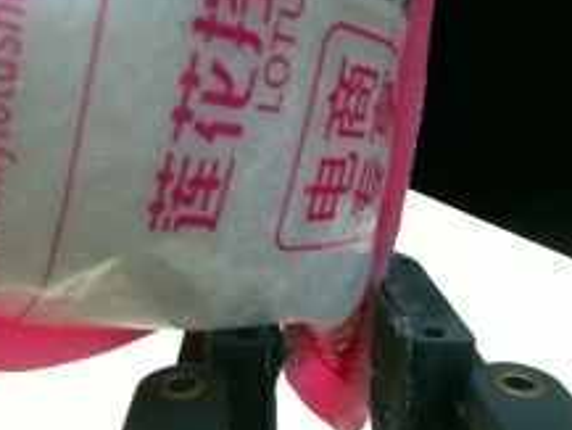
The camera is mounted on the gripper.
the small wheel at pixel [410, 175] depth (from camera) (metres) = Not in this picture
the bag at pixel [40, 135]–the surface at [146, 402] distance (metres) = 0.033
